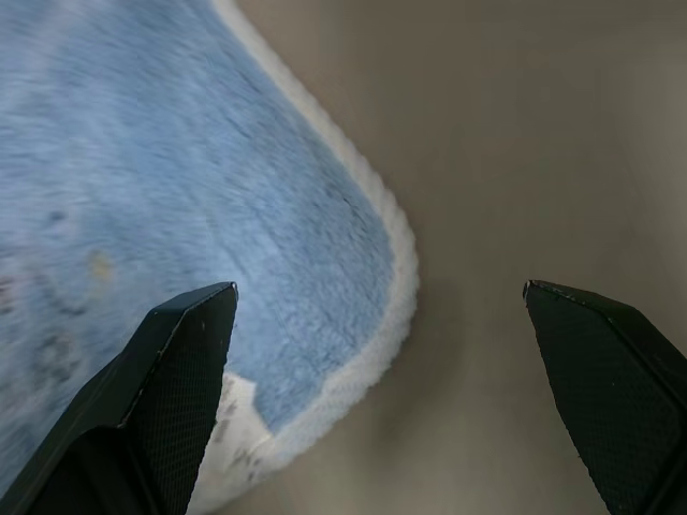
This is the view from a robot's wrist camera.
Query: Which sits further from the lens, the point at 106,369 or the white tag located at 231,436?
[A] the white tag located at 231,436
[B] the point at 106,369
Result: A
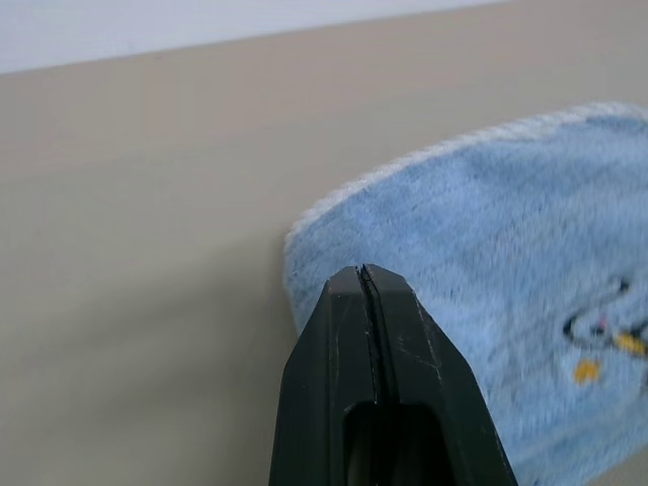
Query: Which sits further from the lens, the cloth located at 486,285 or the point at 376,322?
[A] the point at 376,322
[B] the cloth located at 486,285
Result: B
